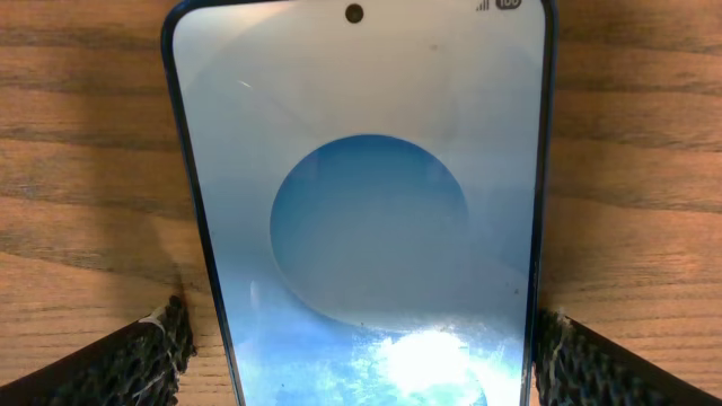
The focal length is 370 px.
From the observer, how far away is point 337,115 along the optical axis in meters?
0.076

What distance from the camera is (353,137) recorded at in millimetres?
77

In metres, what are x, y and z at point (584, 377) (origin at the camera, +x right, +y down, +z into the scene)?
(0.048, 0.038, 0.079)

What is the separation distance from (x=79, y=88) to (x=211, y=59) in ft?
0.103

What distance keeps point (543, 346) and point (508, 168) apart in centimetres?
4.9

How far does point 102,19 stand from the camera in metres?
0.074

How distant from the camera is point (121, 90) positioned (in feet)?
0.257

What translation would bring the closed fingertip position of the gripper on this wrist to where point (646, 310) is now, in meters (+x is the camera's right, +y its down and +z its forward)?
(0.076, -0.005, 0.001)

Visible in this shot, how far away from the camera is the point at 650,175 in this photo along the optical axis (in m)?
0.086

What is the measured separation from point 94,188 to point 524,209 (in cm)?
9.9

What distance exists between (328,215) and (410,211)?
0.059 ft

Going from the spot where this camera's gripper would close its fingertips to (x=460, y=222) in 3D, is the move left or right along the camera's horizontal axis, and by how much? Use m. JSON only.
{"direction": "right", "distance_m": 0.023}

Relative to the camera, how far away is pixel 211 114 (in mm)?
76

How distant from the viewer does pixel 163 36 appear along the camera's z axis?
0.075 m

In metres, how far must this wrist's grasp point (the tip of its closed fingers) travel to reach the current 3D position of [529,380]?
0.047

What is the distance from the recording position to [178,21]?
0.239 ft

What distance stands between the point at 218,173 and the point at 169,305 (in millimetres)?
39

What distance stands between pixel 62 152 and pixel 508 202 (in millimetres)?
101

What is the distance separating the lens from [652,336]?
0.099 metres

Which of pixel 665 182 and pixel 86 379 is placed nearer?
pixel 86 379

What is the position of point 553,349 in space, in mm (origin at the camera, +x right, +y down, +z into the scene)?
(47, 36, 91)

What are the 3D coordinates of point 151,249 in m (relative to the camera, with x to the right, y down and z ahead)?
(-0.052, 0.011, 0.089)
